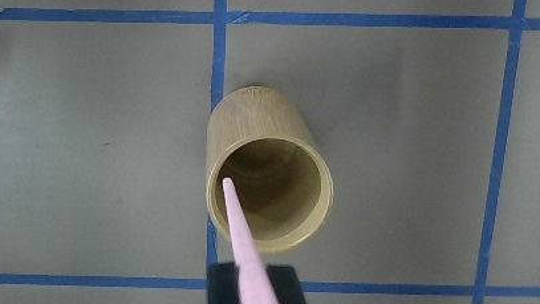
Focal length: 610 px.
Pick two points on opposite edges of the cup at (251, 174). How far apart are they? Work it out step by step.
True size ≈ 7.8 cm
Endpoints: (207, 197), (315, 143)
Size in pixels = √((315 - 207)² + (197 - 143)²) = 121 px
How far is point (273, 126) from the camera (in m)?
0.398
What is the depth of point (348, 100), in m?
0.511
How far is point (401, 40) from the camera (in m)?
0.499
